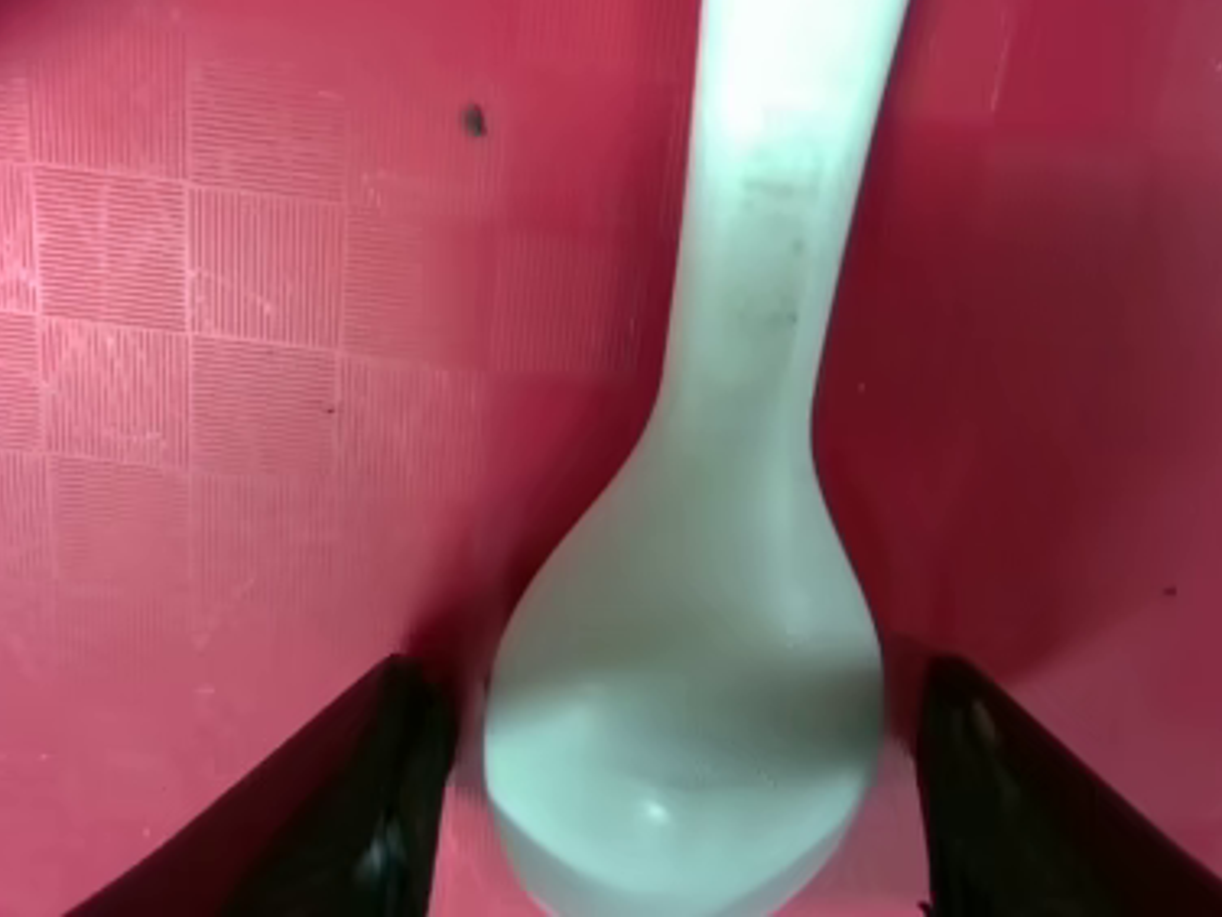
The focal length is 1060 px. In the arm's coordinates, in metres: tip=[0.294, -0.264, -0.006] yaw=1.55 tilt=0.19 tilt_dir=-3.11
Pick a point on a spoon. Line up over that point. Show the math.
Spoon: pixel (687, 694)
Spot straight below the gripper: (673, 708)
Error right in the image ~ 0.001 m
Error up in the image ~ 0.004 m
Image right, in the arm's axes = (cos(yaw), sin(yaw)) = (cos(1.55), sin(1.55)) = (0.021, 1.000)
Image up, in the arm's axes = (-sin(yaw), cos(yaw)) = (-1.000, 0.021)
Move = error right * image right + error up * image up = 0.001 * (0.021, 1.000) + 0.004 * (-1.000, 0.021) = (-0.004, 0.001) m
Goal = tip + move = (0.294, -0.264) + (-0.004, 0.001) = (0.290, -0.263) m
Distance to move = sqrt((-0.004)**2 + 0.001**2) = 0.004 m
Lined up before the move (within 0.02 m)? 0.004 < 0.02, so yes
